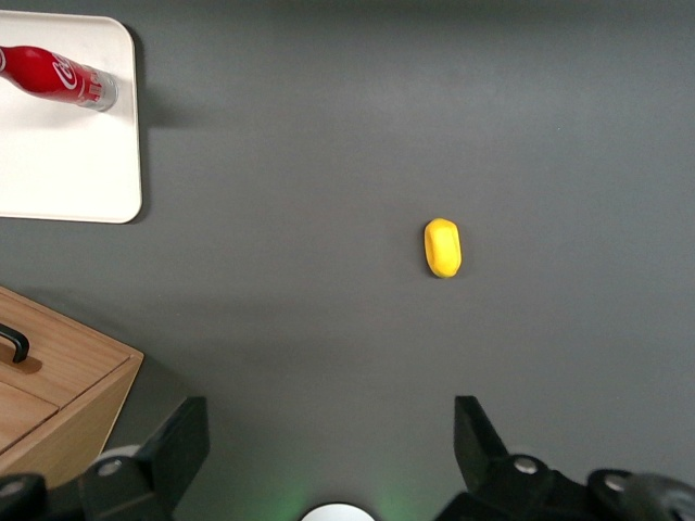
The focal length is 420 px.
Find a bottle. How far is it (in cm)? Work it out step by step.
Location: (54, 77)
Endpoints: (49, 99), (63, 57)
Span in the image = sqrt((63 - 49)**2 + (99 - 57)**2) = 44 px
Physical span ~ 4.9 cm
Depth = focal length * physical span / span in the image = 420 * 4.9 / 44 = 46.8 cm
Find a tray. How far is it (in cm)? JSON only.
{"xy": [65, 164], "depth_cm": 57.5}
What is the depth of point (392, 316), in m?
0.619
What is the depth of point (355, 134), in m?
0.566
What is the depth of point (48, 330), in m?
0.573
